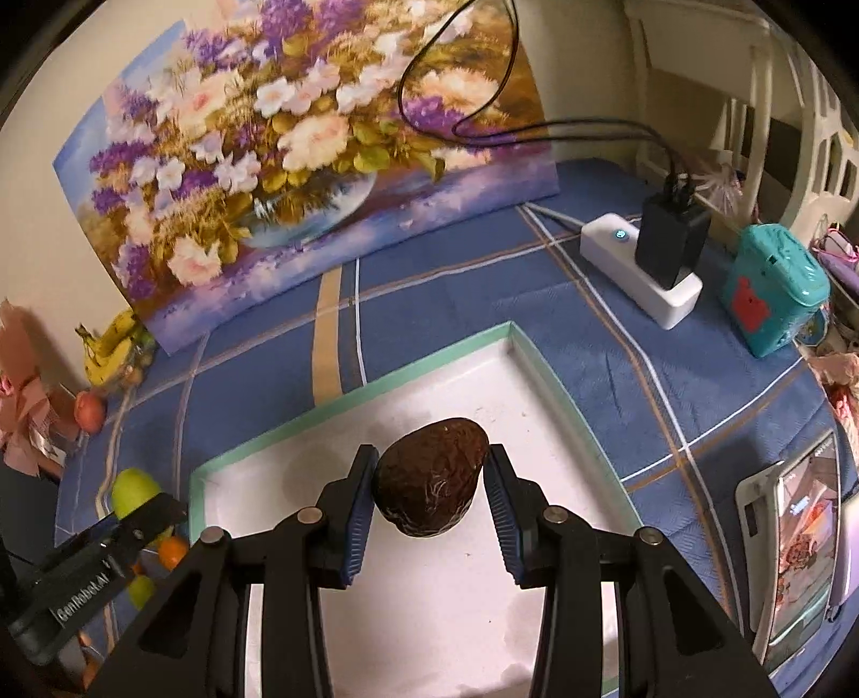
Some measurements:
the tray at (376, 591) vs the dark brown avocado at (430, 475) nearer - the dark brown avocado
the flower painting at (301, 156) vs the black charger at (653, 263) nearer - the black charger
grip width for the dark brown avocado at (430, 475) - 32 millimeters
